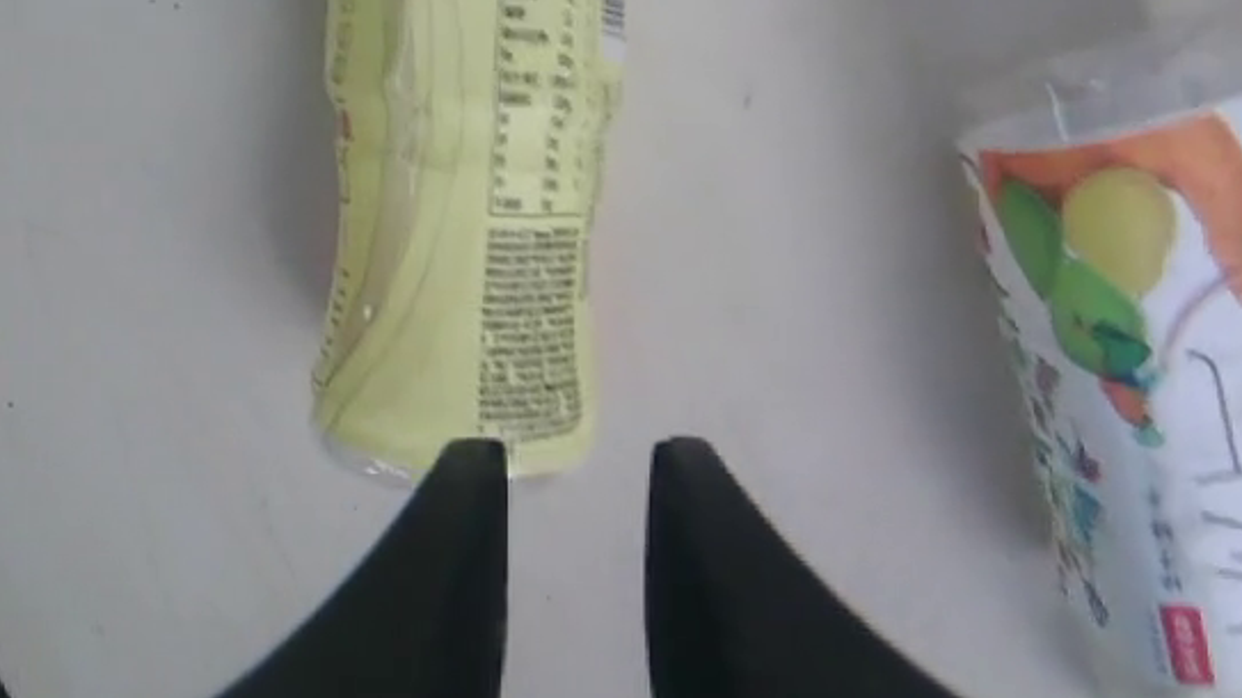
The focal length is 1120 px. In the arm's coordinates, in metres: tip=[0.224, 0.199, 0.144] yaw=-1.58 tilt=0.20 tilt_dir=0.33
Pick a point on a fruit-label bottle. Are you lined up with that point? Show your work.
Fruit-label bottle: at (1137, 394)
Going straight down, the gripper lands at: (603, 229)
Error right in the picture: about 0.105 m
Error up in the picture: about -0.017 m
Picture right, in the arm's axes = (cos(yaw), sin(yaw)) = (cos(-1.58), sin(-1.58)) = (-0.009, -1.000)
Picture up, in the arm's axes = (-sin(yaw), cos(yaw)) = (1.000, -0.009)
Move = error right * picture right + error up * picture up = 0.105 * (-0.009, -1.000) + (-0.017) * (1.000, -0.009) = (-0.018, -0.105) m
New position = tip + move = (0.224, 0.199) + (-0.018, -0.105) = (0.206, 0.094) m
Length of the move = sqrt((-0.018)^2 + (-0.105)^2) = 0.107 m
Lined up (within 0.02 m)? 0.107 >= 0.02, so no
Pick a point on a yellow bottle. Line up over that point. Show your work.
Yellow bottle: at (465, 117)
Going straight down, the gripper lands at: (603, 229)
Error right in the picture: about -0.026 m
Error up in the picture: about 0.033 m
Picture right, in the arm's axes = (cos(yaw), sin(yaw)) = (cos(-1.58), sin(-1.58)) = (-0.009, -1.000)
Picture up, in the arm's axes = (-sin(yaw), cos(yaw)) = (1.000, -0.009)
Move = error right * picture right + error up * picture up = -0.026 * (-0.009, -1.000) + 0.033 * (1.000, -0.009) = (0.033, 0.026) m
New position = tip + move = (0.224, 0.199) + (0.033, 0.026) = (0.257, 0.225) m
Length of the move = sqrt(0.033^2 + 0.026^2) = 0.042 m
Lined up before the move (within 0.02 m)? 0.042 >= 0.02, so no
